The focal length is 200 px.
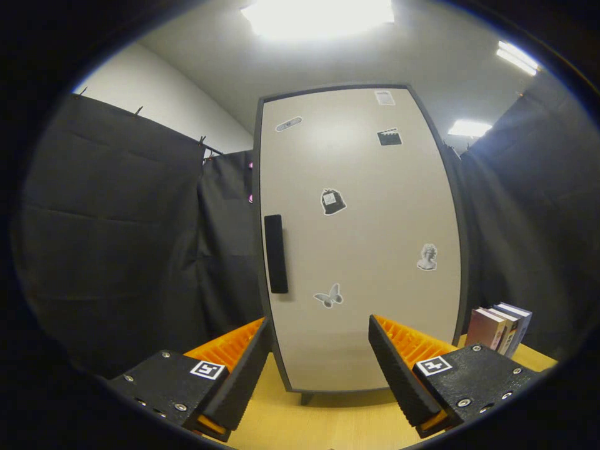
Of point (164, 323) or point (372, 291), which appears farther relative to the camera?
point (164, 323)

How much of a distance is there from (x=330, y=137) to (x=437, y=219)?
0.809ft

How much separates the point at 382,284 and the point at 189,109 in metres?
2.17

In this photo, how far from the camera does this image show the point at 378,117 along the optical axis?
1.046 ft

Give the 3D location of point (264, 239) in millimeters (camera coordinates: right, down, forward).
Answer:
(-60, 28, 337)

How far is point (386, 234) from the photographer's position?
29.7cm

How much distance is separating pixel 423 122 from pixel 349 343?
49.3 centimetres

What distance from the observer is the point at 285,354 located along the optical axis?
31.5 centimetres

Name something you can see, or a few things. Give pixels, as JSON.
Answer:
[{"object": "table", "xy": [317, 425]}]

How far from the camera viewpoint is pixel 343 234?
31.3 cm

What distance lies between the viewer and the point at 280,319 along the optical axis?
1.057ft

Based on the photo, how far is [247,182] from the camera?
4.111ft

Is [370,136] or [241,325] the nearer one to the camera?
[370,136]

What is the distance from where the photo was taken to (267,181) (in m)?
0.35

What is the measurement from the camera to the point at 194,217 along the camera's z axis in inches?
42.24

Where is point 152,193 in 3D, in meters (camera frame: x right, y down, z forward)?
(-0.773, -0.194, 0.848)

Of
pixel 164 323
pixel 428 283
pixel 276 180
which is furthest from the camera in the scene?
pixel 164 323

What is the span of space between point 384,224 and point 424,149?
17.8cm
